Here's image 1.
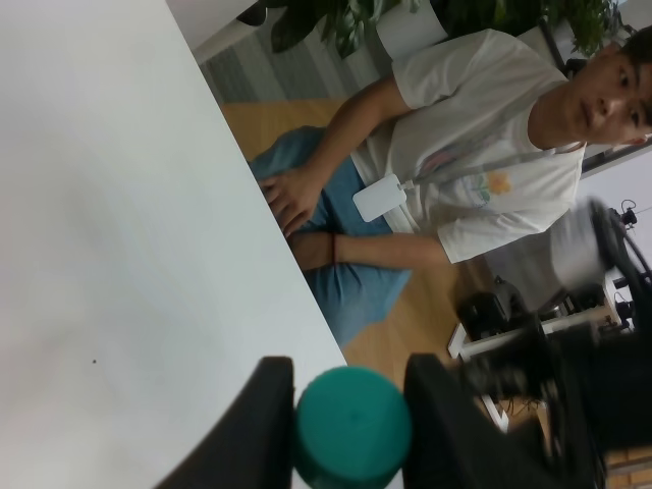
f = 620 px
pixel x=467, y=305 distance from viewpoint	118.3 inches
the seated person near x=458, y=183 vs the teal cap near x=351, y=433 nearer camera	the teal cap
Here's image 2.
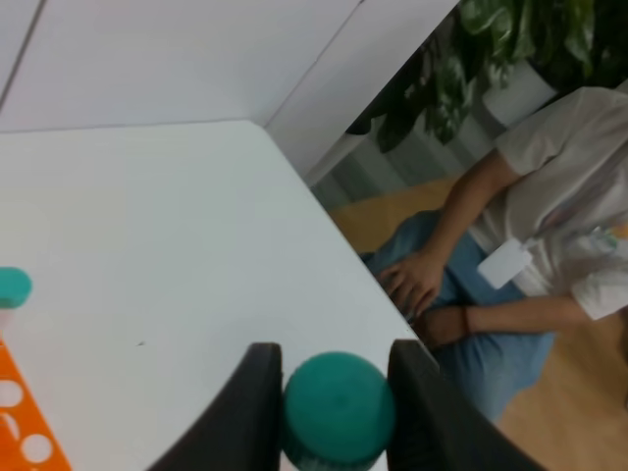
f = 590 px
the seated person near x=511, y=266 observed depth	47.5 inches
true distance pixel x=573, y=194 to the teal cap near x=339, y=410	45.1 inches
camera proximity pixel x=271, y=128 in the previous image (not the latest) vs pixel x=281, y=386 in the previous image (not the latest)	pixel x=281, y=386 in the previous image (not the latest)
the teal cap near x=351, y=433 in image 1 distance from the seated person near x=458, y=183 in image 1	43.4 inches
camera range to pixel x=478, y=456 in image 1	3.3 inches
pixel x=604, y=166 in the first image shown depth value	132.5 inches
